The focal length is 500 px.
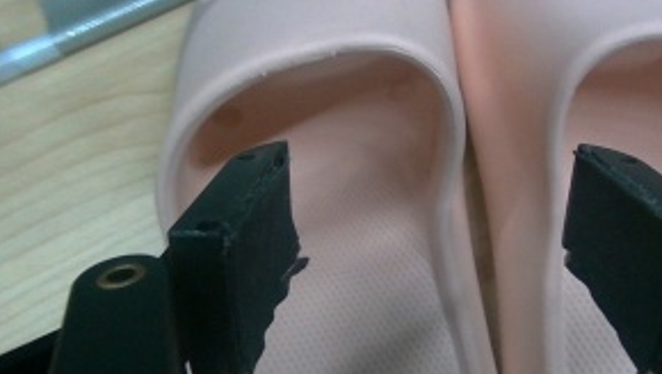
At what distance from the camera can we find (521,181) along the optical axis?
0.152 metres

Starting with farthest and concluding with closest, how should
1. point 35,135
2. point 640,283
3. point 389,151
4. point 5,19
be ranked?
1. point 5,19
2. point 35,135
3. point 389,151
4. point 640,283

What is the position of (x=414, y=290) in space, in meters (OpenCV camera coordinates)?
(0.028, 0.035, 0.167)

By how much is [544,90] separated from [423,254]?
0.069 m

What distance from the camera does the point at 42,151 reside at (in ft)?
0.688

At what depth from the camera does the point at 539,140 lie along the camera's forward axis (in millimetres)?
139

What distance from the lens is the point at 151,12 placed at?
23.1 centimetres

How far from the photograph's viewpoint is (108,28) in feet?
0.748

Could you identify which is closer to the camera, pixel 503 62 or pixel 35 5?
pixel 503 62

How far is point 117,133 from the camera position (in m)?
0.210

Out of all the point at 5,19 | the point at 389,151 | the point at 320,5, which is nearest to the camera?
the point at 320,5

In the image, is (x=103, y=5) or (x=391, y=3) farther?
(x=103, y=5)

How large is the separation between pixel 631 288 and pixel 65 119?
0.214 metres

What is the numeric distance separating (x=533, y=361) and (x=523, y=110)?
0.253 ft

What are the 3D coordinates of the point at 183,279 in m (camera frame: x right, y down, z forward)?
(-0.021, 0.013, 0.074)

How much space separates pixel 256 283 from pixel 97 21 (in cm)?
19.3

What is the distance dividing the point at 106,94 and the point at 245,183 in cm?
15.9

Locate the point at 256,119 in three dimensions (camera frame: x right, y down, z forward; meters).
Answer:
(-0.027, -0.025, 0.190)

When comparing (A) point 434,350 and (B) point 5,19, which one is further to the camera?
(B) point 5,19

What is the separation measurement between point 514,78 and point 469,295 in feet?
0.237

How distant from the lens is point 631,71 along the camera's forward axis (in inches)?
7.06

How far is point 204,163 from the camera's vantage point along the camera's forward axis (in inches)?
6.92

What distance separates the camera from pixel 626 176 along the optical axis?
0.080m
